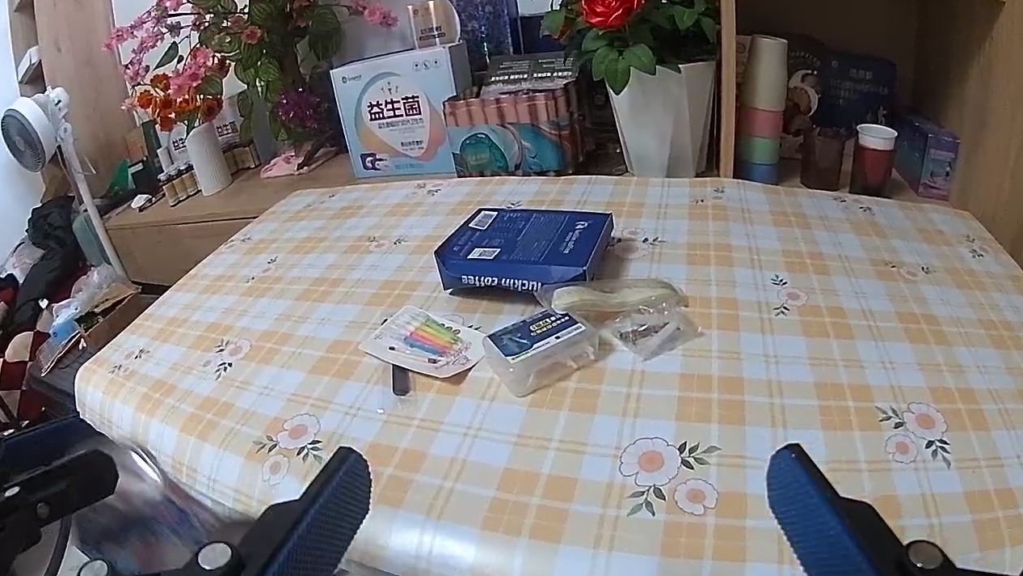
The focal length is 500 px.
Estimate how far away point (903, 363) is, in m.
0.348
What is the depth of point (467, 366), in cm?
39.2
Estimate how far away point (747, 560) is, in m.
0.242
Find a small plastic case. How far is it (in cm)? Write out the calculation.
Location: (536, 352)
Endpoints: (494, 370), (591, 328)
Size in pixels = √((591 − 494)² + (370 − 328)²) = 106 px
Real size ≈ 8.0 cm
Distance = focal length × real size / size in pixels = 500 × 8.0 / 106 = 37.7 cm
